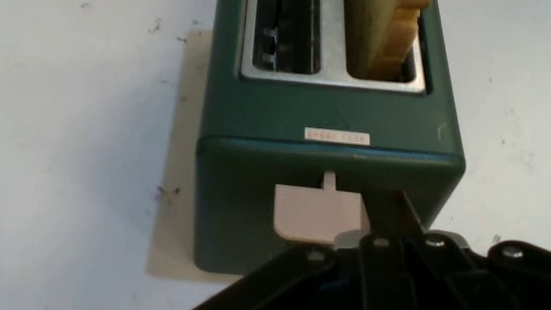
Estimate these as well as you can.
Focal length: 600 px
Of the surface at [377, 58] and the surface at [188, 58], the surface at [188, 58] is lower.
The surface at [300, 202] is 14.0 cm above the table.
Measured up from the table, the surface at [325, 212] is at 14.0 cm.
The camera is 38.2 cm above the table.
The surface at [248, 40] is 15.6 cm above the table.
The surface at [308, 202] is 14.0 cm above the table.
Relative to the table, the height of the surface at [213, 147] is 15.1 cm.
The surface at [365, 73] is 13.5 cm above the table.
